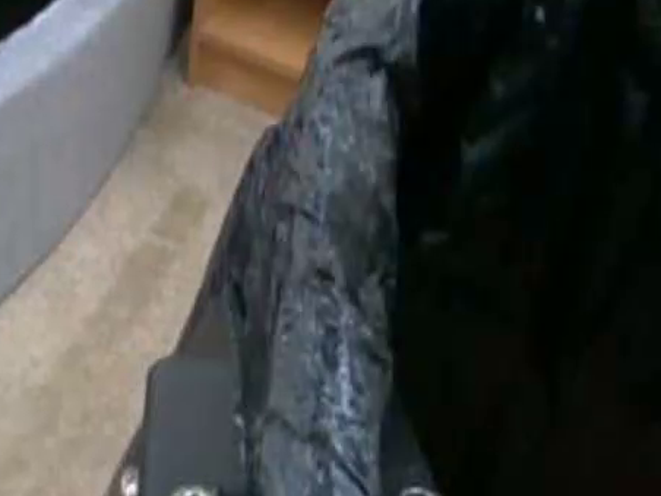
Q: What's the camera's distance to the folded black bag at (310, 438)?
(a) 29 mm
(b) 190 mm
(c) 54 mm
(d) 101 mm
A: d
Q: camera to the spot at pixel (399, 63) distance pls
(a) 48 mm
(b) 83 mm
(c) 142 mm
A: c
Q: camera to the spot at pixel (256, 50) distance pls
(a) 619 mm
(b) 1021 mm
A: b
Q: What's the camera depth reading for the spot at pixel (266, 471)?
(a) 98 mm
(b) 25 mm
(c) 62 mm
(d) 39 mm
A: a
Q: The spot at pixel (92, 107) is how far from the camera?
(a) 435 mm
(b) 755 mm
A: b
